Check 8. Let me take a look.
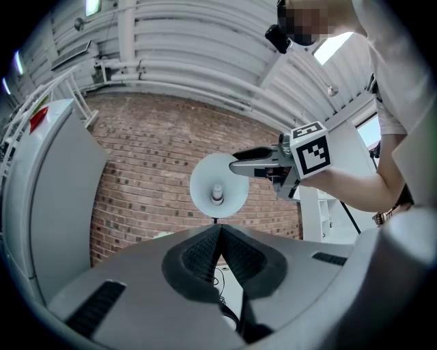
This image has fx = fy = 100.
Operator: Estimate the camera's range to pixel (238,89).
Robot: Close to 1.101m.
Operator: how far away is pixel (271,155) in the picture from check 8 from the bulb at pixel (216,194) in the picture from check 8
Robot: 0.170m
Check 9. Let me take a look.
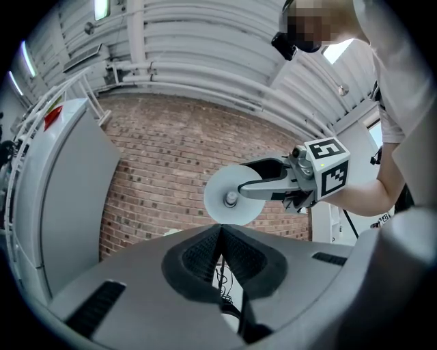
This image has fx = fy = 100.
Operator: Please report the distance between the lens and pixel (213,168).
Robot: It's about 0.917m away.
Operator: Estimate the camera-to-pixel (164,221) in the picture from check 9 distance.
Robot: The depth is 0.671m.
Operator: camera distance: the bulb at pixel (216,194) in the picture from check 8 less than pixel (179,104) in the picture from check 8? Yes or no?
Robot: Yes
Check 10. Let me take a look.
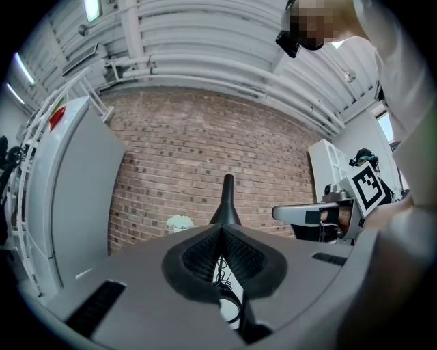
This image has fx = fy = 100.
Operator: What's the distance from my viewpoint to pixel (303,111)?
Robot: 1.224m or so.
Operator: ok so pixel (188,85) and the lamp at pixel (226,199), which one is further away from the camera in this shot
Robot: Pixel (188,85), by depth.
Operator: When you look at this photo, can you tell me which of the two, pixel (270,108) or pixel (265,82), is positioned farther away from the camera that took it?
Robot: Pixel (270,108) is the more distant one.
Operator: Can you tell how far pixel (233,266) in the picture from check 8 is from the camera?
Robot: About 0.085m.
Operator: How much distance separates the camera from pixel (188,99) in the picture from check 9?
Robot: About 1.175m.
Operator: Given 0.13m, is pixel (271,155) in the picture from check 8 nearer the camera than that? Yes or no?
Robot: No
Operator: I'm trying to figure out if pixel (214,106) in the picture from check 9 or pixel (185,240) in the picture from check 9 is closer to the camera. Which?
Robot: That would be pixel (185,240) in the picture from check 9.
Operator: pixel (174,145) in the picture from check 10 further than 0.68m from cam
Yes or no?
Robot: Yes
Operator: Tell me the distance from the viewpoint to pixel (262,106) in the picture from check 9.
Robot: 1.239m.
